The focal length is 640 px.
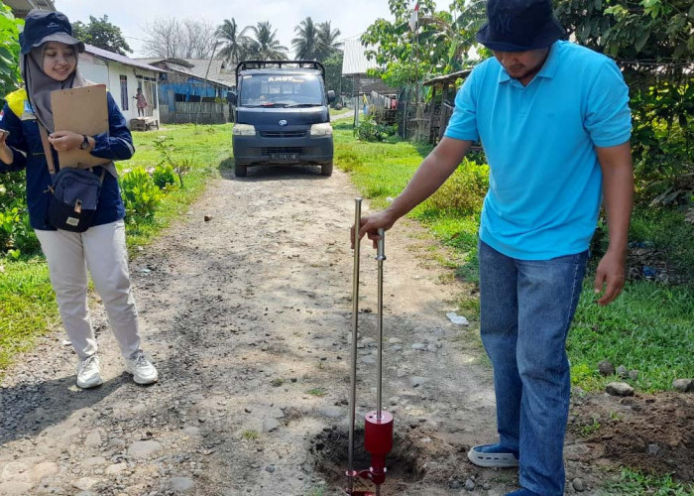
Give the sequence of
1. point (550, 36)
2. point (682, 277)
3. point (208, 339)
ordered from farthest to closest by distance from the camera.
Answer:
point (682, 277), point (208, 339), point (550, 36)

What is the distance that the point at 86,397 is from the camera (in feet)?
11.5

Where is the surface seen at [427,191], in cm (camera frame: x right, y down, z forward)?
(33, -23, 259)

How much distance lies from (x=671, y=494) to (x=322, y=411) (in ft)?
5.42

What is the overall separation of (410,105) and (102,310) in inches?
738

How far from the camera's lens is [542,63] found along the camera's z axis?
7.02ft

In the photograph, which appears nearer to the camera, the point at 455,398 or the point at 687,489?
the point at 687,489

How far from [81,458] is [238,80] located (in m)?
10.6

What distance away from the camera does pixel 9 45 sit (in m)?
5.87

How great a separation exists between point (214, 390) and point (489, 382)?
159 centimetres

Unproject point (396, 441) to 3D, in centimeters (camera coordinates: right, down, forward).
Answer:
(24, 96, 315)

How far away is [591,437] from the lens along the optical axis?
3.02 m

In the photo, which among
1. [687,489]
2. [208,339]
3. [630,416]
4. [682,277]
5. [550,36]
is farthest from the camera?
[682,277]

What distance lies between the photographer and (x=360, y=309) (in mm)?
5016

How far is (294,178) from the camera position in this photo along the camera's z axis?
470 inches

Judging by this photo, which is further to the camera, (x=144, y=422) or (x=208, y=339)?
(x=208, y=339)

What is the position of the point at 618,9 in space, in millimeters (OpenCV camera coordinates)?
(1966, -1729, 4605)

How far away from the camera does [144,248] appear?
6602 mm

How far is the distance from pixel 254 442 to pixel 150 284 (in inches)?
112

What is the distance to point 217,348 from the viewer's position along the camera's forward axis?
165 inches

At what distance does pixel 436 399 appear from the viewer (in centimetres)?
354

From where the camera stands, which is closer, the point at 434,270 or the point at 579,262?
the point at 579,262

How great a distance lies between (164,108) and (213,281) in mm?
32793
